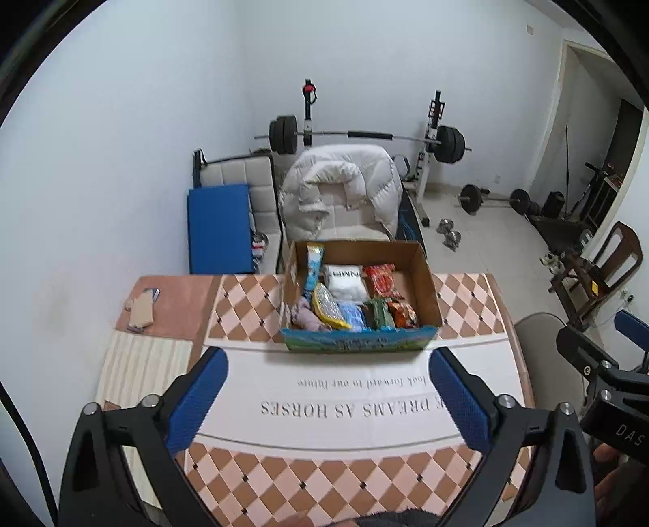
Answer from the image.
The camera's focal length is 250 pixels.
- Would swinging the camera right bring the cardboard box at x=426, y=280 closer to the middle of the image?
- yes
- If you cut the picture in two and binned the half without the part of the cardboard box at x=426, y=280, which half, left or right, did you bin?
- left
